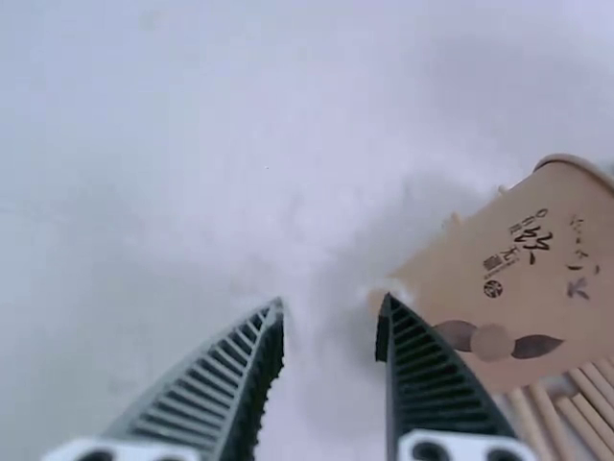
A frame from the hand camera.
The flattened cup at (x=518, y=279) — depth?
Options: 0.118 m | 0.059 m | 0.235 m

0.118 m

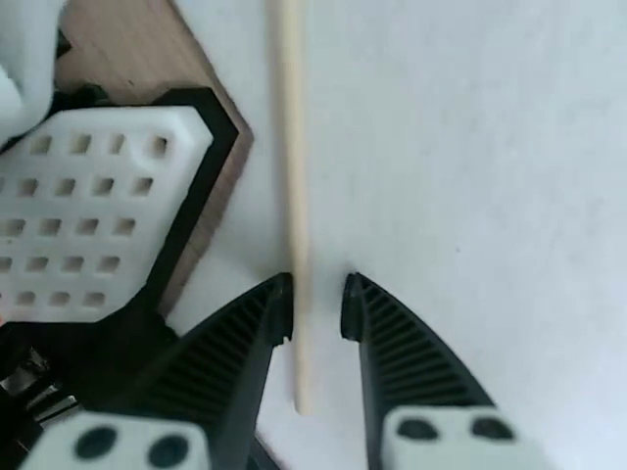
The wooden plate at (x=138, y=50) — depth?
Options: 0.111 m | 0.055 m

0.111 m

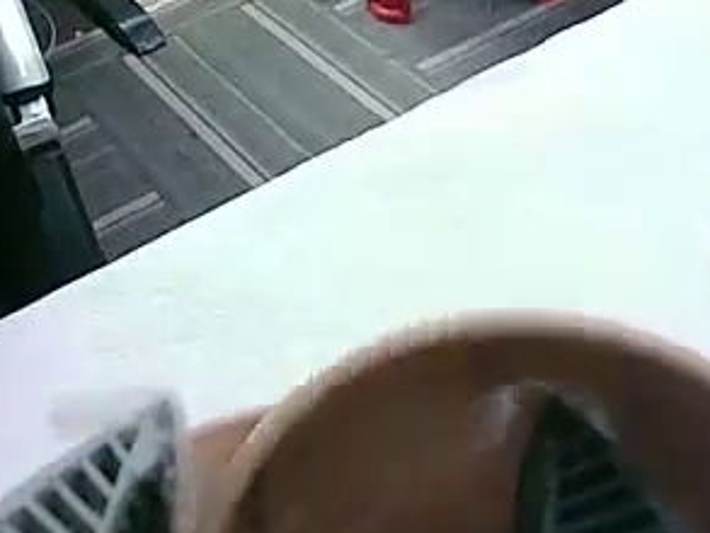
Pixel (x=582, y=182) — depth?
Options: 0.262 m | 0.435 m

0.435 m

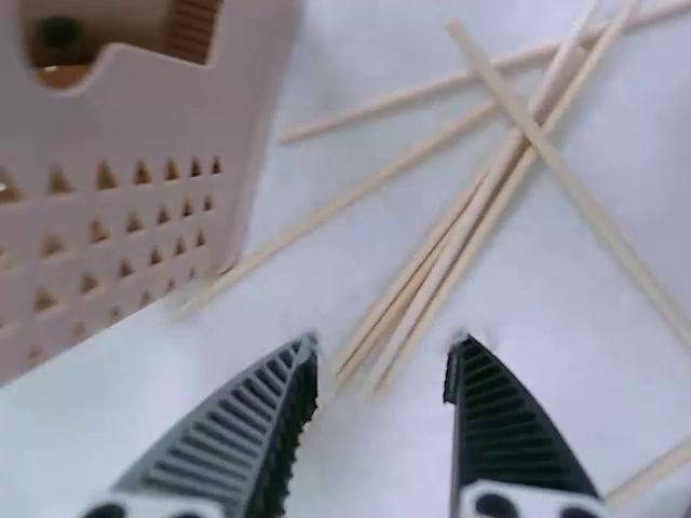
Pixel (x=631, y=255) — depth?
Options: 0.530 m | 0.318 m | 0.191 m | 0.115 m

0.191 m

